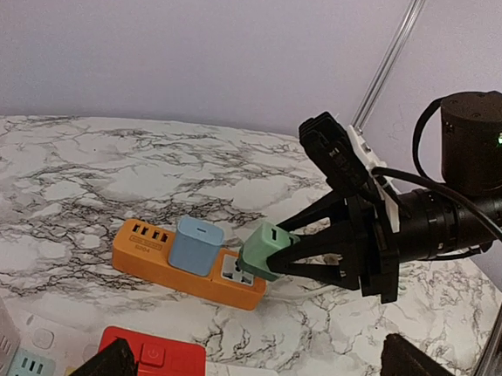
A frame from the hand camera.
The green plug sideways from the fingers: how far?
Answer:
Right 0.009 meters
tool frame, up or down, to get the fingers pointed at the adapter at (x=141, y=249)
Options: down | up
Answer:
down
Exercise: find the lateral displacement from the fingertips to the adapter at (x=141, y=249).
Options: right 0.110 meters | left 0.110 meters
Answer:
left 0.110 meters
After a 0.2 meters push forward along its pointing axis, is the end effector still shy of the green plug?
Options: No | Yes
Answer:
No
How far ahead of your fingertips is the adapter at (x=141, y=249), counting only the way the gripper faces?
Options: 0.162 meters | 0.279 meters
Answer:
0.162 meters
